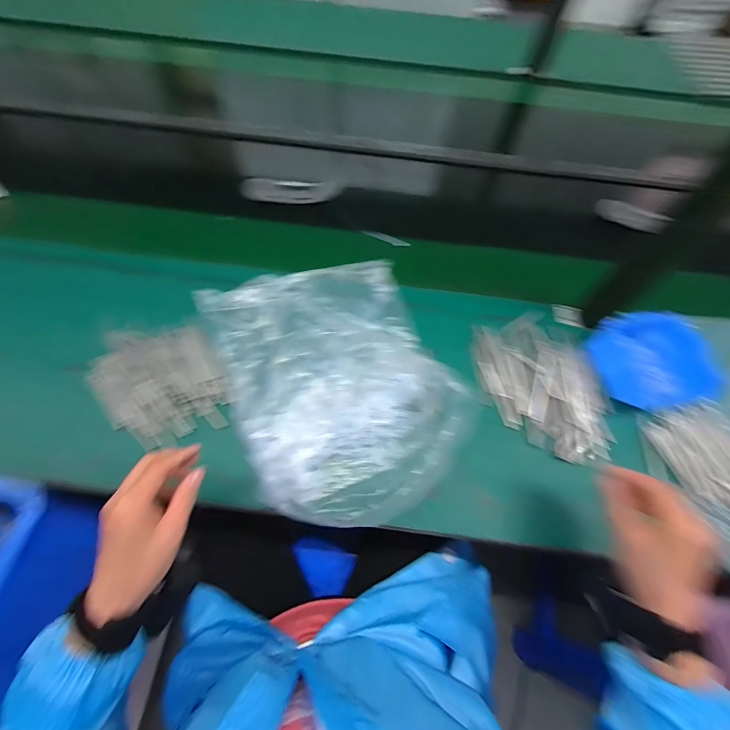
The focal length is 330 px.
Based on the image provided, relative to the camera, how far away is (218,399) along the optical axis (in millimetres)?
483

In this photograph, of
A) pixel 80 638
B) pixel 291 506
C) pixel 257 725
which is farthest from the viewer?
pixel 291 506

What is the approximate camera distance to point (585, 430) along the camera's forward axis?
474 mm

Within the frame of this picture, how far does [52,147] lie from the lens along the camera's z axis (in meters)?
1.004

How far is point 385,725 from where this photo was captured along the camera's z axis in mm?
236

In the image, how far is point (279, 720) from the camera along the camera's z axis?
0.232m

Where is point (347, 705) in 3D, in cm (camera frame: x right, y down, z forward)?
(-1.3, 25.8, 25.2)

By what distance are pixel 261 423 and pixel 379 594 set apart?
29.0 centimetres

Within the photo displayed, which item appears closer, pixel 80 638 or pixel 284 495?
pixel 80 638

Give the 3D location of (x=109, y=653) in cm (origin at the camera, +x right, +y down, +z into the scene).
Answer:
(-21.0, 23.7, 27.3)

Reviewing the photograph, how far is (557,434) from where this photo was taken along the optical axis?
1.583ft

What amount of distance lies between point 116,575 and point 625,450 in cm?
61.0

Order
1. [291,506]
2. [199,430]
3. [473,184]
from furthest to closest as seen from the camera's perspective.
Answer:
[473,184]
[199,430]
[291,506]

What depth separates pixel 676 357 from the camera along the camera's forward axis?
1.640 feet

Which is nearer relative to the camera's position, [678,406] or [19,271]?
[678,406]

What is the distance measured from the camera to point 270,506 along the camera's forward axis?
41.4 cm

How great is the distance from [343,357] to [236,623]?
408 millimetres

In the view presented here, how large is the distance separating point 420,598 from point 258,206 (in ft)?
4.513

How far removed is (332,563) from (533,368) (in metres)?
0.495

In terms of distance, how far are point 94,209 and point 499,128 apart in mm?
1273

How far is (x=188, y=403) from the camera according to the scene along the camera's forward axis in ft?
1.550

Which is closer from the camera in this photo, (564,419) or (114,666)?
(114,666)

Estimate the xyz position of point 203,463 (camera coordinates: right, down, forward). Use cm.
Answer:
(-21.4, 13.0, 44.1)
